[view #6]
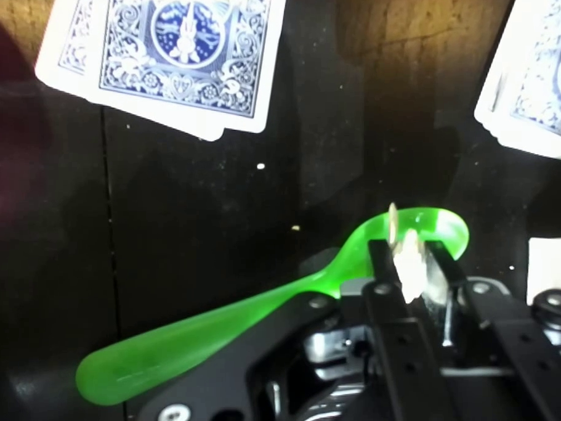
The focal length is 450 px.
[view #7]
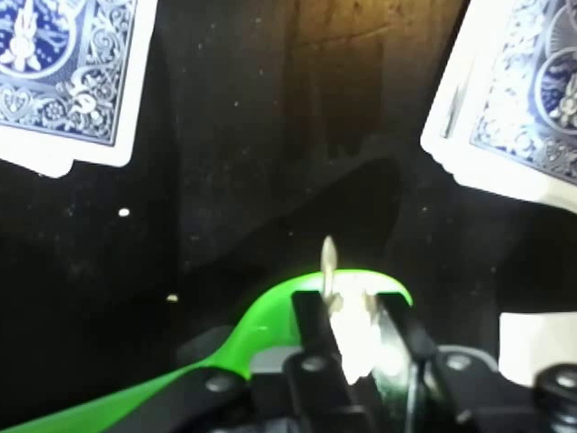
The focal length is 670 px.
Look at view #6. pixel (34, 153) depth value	174 millimeters.
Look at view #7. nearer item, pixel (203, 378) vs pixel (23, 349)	Pixel (203, 378).
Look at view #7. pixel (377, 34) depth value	195 millimeters.
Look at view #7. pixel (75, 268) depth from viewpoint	180 millimeters.
